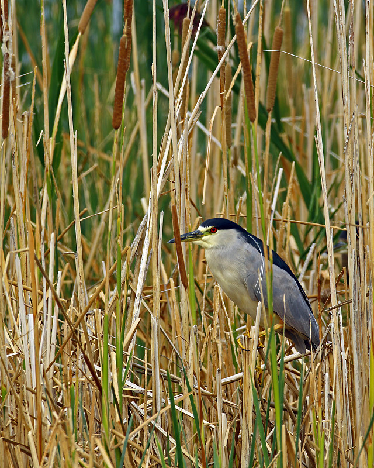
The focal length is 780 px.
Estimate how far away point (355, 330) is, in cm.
145.7
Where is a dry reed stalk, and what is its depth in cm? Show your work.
Pixel: (328, 238)
Edge pixels: (307, 3), (345, 442)
Size in pixels = sqrt((345 - 307)**2 + (442 - 3)**2) = 441 px
True size ~ 82.2 cm
Distance = focal length * true size / size in pixels = 780 * 82.2 / 441 = 145.4 cm
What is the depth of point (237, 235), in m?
1.884
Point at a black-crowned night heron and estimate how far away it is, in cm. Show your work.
Pixel: (245, 278)
Edge pixels: (200, 224), (318, 341)
Size in pixels = sqrt((318 - 200)**2 + (341 - 224)**2) = 166 px
True size ~ 39.8 cm
Distance = focal length * true size / size in pixels = 780 * 39.8 / 166 = 187.0 cm
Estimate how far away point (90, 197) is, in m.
2.345
